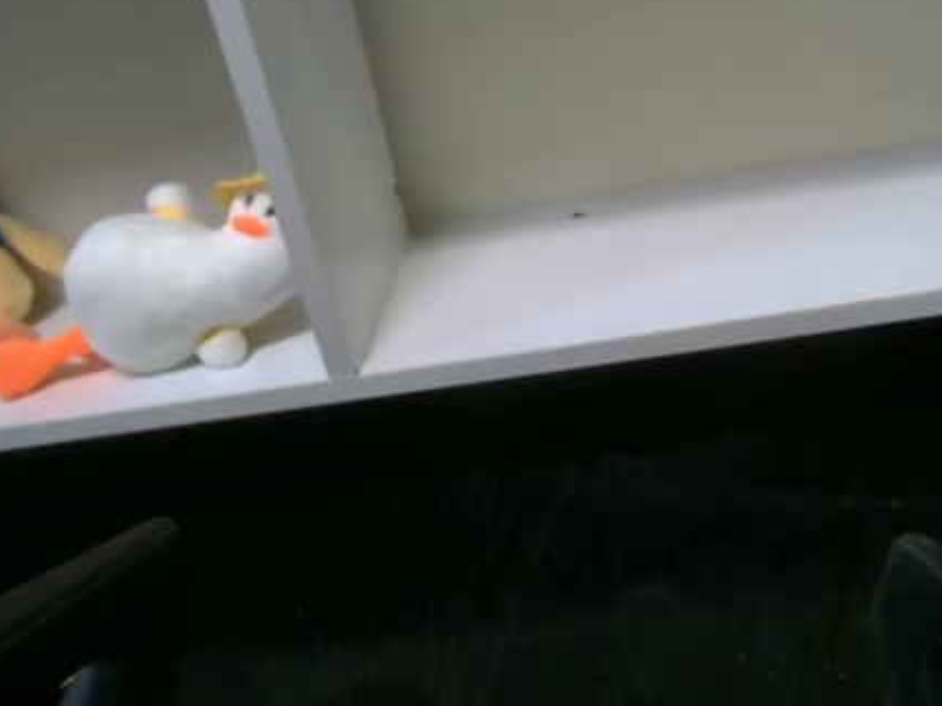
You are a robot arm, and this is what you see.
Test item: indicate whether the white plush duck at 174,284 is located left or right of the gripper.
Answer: left
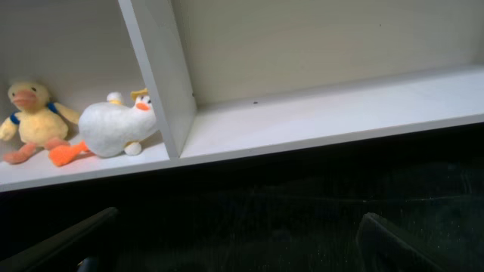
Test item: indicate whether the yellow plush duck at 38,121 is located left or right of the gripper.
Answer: left
